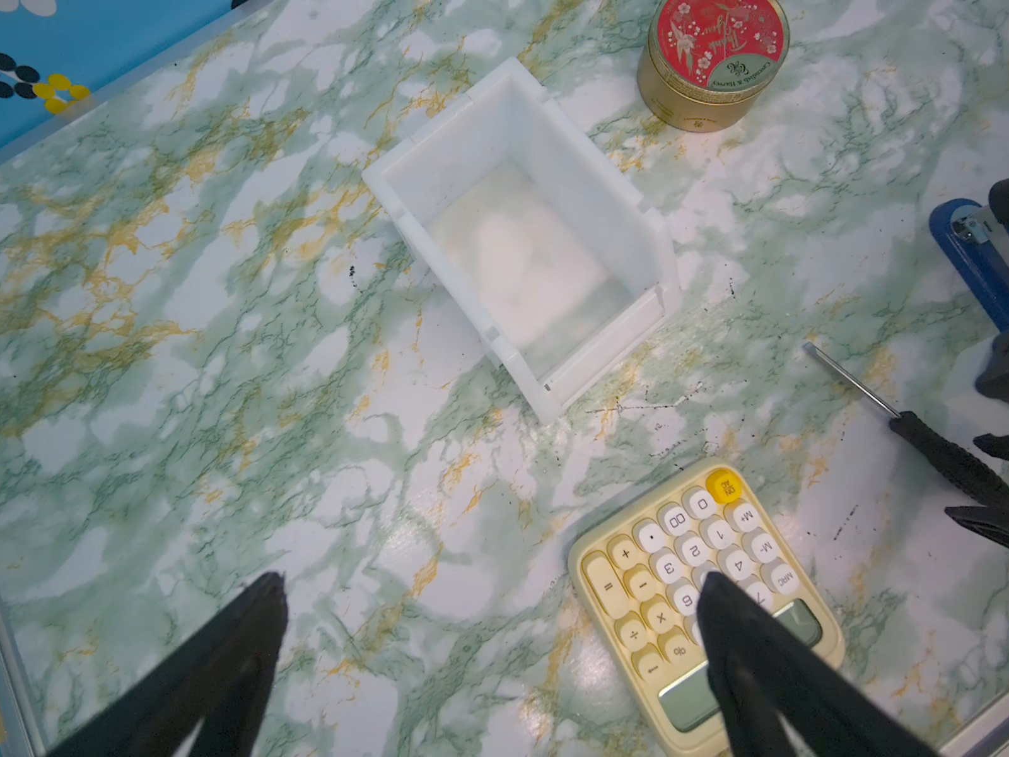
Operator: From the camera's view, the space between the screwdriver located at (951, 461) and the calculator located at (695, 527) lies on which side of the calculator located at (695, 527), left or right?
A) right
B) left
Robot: A) right
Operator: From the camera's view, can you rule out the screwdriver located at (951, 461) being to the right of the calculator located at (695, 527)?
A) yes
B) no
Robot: B) no
